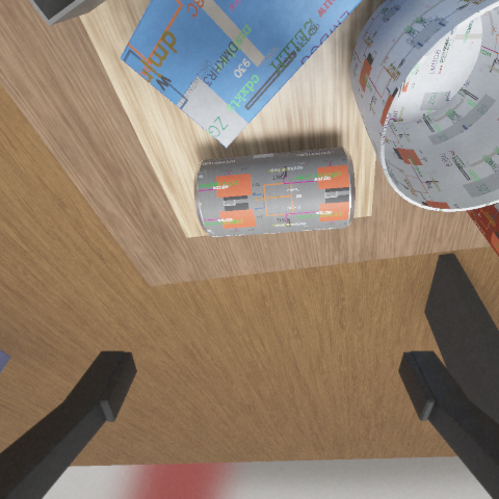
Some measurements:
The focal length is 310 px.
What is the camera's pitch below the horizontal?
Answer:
Approx. 45°.
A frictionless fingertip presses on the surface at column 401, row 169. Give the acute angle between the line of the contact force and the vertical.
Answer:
Approx. 89°.
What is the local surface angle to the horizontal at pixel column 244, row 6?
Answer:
Approx. 0°.
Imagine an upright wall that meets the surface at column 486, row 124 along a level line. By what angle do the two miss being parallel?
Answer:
Approx. 2°.
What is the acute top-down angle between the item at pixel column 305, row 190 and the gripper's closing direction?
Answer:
Approx. 7°.
